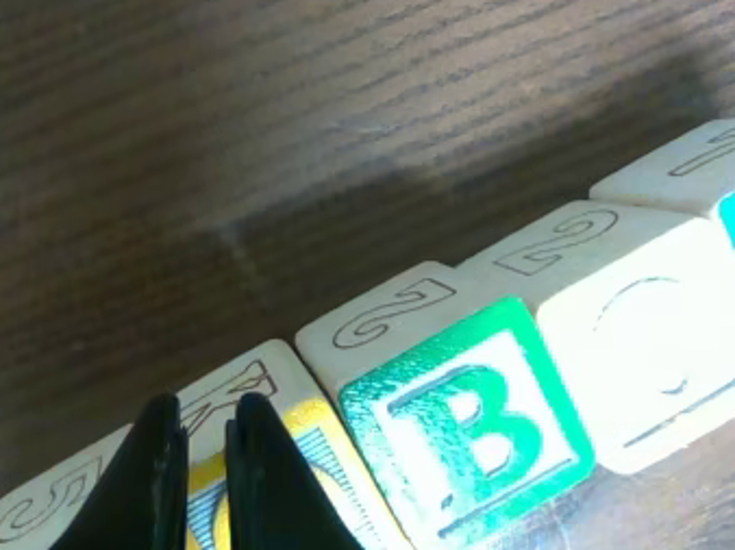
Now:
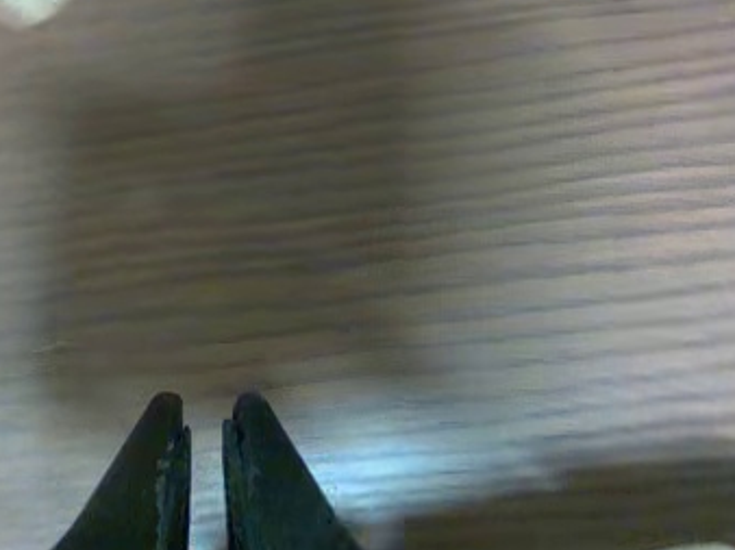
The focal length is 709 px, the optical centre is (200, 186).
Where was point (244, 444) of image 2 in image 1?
on the gripper
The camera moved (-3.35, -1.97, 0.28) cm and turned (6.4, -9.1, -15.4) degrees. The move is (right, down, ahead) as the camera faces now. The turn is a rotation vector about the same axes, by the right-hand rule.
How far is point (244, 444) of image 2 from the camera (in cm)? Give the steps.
In image 1: it moves with the camera, so can't triangulate
Depth by eye ≈ 7.9 cm
